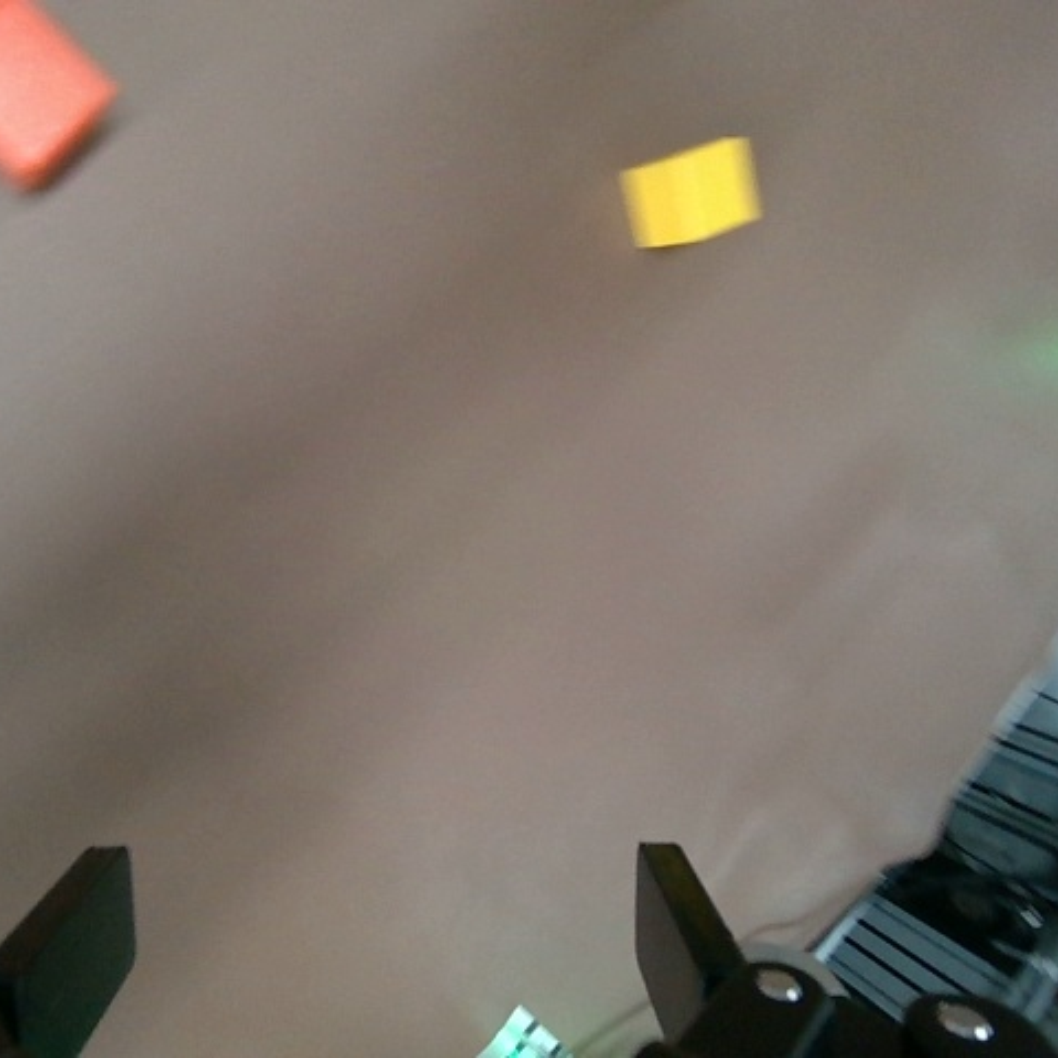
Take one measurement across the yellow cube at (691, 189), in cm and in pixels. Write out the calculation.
Actual span ≈ 5.0 cm
Opposite edges: (681, 153), (705, 238)
Apparent span = √((705 − 681)² + (238 − 153)²) = 88 px
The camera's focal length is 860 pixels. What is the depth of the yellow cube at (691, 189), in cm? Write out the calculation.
Depth = focal length × actual span / apparent span = 860 × 5.0 / 88 = 48.9 cm
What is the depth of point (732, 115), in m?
0.56
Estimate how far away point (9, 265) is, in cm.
39.1
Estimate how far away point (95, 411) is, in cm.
41.9
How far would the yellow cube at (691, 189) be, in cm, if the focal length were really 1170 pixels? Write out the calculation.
Depth = focal length × actual span / apparent span = 1170 × 5.0 / 88 = 66.5 cm
